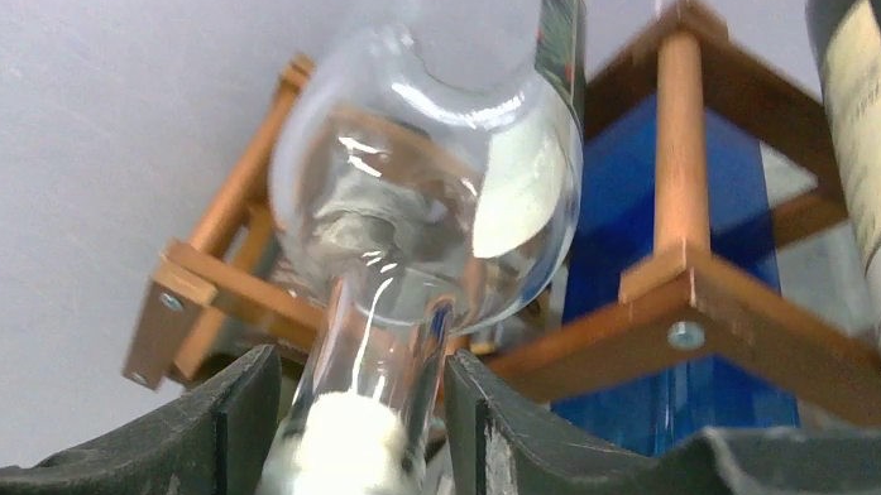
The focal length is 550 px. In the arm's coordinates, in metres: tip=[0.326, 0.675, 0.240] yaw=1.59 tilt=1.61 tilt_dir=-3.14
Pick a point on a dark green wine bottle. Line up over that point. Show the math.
Dark green wine bottle: at (858, 22)
Spot straight below the gripper: (361, 362)
Offset right in the picture ≈ 0.151 m
Offset up in the picture ≈ 0.071 m
Picture right, in the arm's axes = (cos(yaw), sin(yaw)) = (cos(1.59), sin(1.59)) = (-0.019, 1.000)
Picture up, in the arm's axes = (-sin(yaw), cos(yaw)) = (-1.000, -0.019)
Move = offset right * picture right + offset up * picture up = 0.151 * (-0.019, 1.000) + 0.071 * (-1.000, -0.019) = (-0.074, 0.150) m
Target = tip + move = (0.326, 0.675) + (-0.074, 0.150) = (0.252, 0.825) m
Length of the move = sqrt((-0.074)^2 + 0.150^2) = 0.167 m
Lined up before moving (within 0.02 m)? 0.167 >= 0.02, so no
